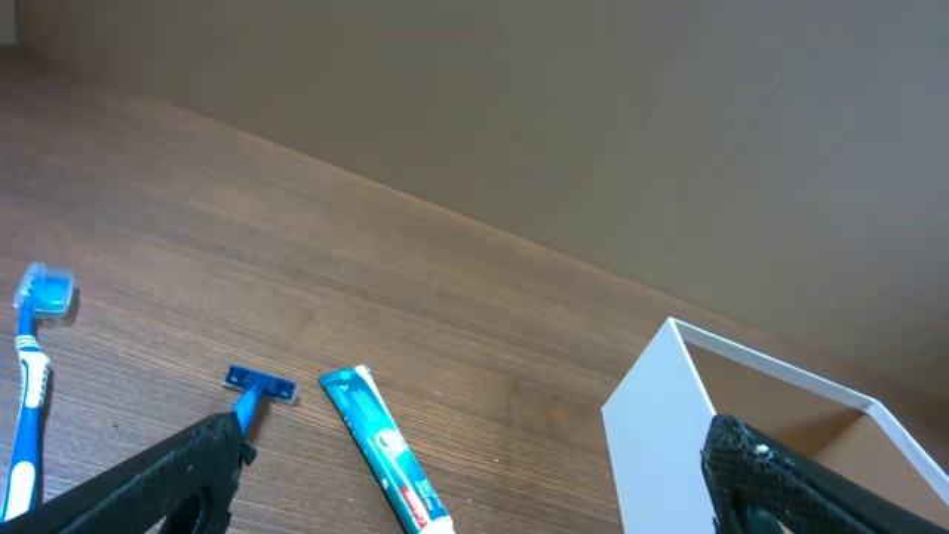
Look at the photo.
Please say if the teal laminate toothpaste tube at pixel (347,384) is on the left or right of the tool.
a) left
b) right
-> a) left
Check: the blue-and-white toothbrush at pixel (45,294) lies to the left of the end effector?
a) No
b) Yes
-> b) Yes
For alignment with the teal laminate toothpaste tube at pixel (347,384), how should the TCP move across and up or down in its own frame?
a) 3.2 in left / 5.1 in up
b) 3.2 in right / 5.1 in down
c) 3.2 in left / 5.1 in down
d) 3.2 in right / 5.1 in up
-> c) 3.2 in left / 5.1 in down
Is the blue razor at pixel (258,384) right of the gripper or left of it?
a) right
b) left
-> b) left
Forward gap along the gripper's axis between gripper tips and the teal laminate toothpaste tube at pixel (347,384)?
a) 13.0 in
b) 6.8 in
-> b) 6.8 in
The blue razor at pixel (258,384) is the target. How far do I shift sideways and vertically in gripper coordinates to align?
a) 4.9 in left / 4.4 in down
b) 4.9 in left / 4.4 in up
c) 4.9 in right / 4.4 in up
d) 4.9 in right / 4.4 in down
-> a) 4.9 in left / 4.4 in down
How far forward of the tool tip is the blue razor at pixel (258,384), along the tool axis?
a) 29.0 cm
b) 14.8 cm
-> b) 14.8 cm
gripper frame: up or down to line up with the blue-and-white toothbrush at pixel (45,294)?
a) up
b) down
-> b) down
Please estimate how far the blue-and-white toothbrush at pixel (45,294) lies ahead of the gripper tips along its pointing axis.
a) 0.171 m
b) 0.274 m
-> a) 0.171 m
